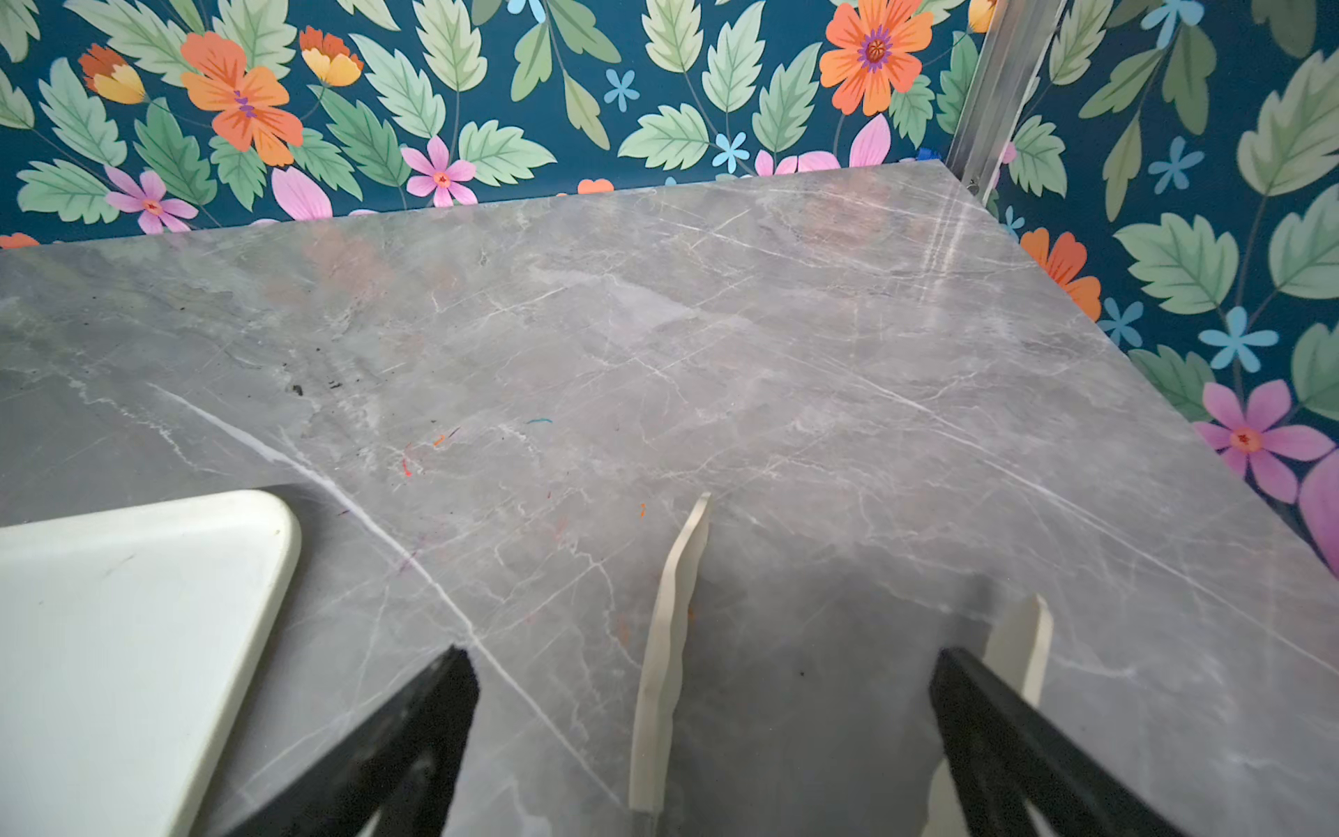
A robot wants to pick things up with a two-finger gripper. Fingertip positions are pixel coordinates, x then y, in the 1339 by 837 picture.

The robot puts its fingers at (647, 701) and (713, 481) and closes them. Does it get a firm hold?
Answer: Yes

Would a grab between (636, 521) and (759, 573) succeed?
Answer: Yes

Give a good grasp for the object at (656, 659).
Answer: [[601, 662], [750, 503]]

